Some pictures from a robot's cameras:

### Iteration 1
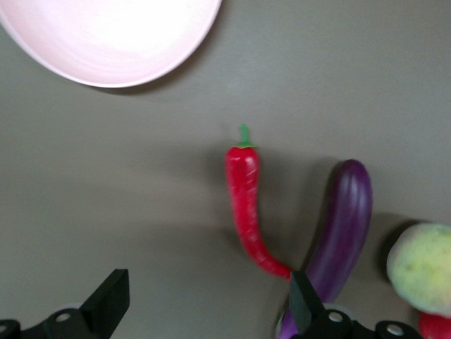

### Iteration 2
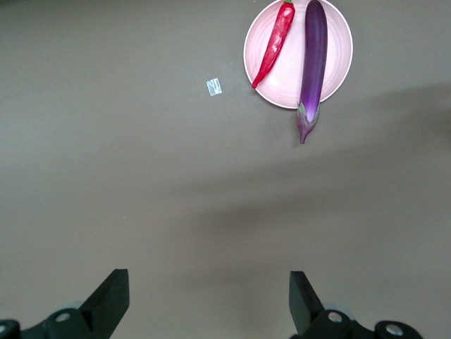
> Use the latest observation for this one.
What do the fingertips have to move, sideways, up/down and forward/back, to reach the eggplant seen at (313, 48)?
Right 0.160 m; up 0.250 m; forward 0.336 m
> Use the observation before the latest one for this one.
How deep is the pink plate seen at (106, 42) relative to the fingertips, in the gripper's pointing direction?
About 0.097 m
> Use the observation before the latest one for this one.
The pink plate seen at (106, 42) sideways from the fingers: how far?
Left 0.100 m
